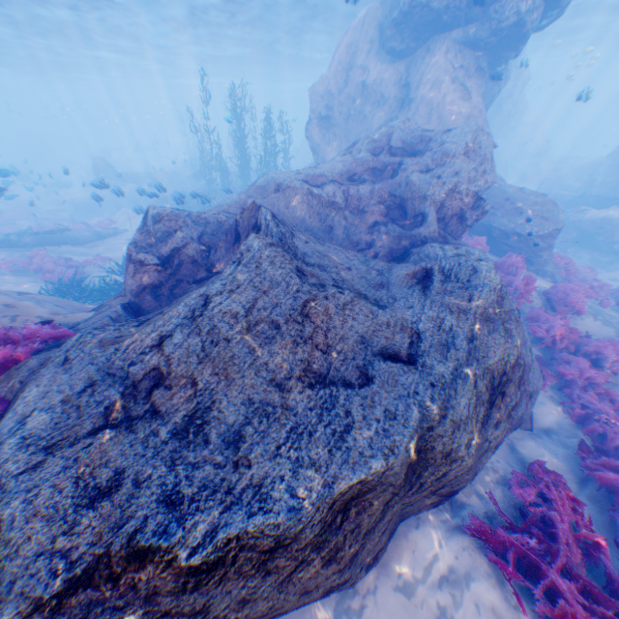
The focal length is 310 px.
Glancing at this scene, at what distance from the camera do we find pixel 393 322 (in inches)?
173

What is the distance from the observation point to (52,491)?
8.24 feet

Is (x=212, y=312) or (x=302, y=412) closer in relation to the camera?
(x=302, y=412)

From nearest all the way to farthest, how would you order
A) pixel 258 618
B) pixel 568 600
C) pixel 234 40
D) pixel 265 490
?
pixel 265 490 < pixel 258 618 < pixel 568 600 < pixel 234 40

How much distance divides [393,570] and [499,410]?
2613mm

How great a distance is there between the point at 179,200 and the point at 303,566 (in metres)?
14.7

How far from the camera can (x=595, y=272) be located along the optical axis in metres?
15.0

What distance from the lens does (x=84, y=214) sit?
30125 mm

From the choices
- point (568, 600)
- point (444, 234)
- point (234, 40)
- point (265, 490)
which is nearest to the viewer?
point (265, 490)

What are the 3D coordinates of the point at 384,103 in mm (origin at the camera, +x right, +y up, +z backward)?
(3803, 10477, -15703)

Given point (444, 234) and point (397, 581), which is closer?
point (397, 581)

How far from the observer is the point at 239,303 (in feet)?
13.5

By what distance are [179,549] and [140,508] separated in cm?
49

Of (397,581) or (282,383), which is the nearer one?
(282,383)

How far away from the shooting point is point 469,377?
13.1 feet

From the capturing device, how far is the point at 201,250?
7.18 meters

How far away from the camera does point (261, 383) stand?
11.4ft

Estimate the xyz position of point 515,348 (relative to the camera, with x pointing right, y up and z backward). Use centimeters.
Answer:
(304, -58, -457)

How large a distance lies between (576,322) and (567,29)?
3825 centimetres

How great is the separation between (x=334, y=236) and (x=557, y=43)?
30.0 m

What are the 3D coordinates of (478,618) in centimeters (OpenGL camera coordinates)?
(200, -366, -367)

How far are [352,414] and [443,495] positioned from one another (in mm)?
2272

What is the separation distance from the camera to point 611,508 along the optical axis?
498 cm
